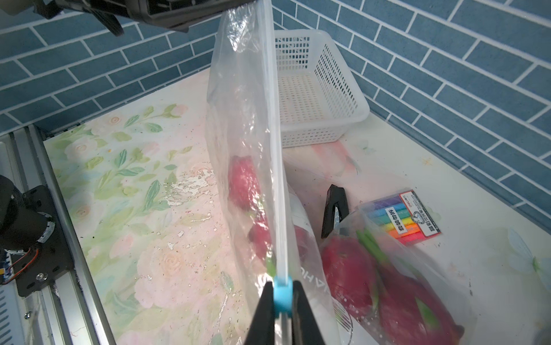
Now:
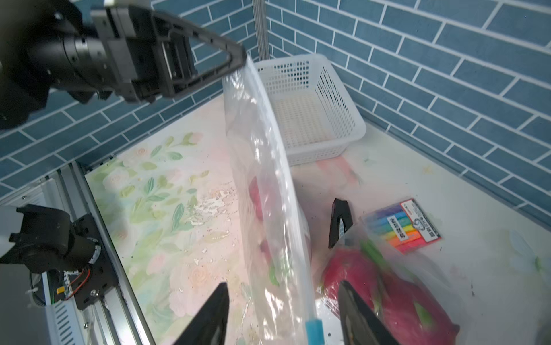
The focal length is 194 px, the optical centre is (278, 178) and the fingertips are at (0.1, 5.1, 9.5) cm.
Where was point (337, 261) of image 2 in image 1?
[333, 251]
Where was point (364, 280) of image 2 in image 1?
[362, 273]
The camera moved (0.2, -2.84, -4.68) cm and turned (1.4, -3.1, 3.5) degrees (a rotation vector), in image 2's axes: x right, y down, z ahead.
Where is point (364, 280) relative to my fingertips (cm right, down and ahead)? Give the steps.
In image 1: (362, 273)
Lens distortion: small
Corrected for the turn = (362, 273) rotated by (-1.4, 3.1, -3.5) degrees = (382, 276)
Parallax in x = 382 - 364 = 18 px
Pixels from centre = 382 - 278 = 104 px
Depth = (focal length × move right - pixels from centre × move ahead) / parallax = (194 × 0.2 - 104 × (-4.68)) / 18 = (38.8 - (-486.72)) / 18 = 525.52 / 18 = 29.2 cm
Right of the camera ≈ 13.1 cm
Down from the camera ≈ 14.3 cm
Offset = (right, down, depth) - fingertips = (13.1, 14.3, 29.2) - (0.1, 5.1, 9.5) = (13.0, 9.2, 19.7) cm
Between the fingers? no
